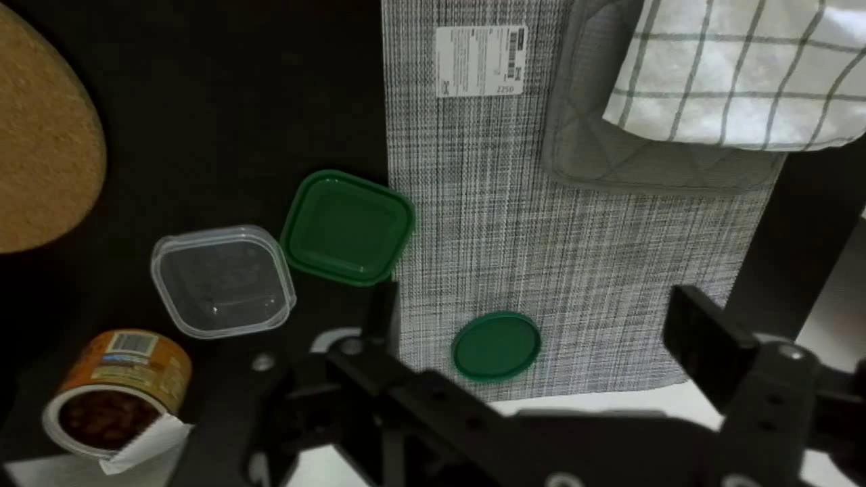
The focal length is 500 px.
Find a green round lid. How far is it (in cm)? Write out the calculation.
Location: (495, 346)
Edges: (453, 361), (539, 332)
Span in pixels = sqrt((539 - 453)^2 + (361 - 332)^2) = 91 px
Real span ≈ 8.7 cm
Distance = focal length * real span / span in pixels = 500 * 8.7 / 91 = 47.8 cm
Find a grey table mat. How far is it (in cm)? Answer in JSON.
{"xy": [466, 162], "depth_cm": 36.9}
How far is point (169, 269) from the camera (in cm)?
35.3
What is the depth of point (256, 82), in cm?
31.7
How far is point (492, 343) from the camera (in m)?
0.47
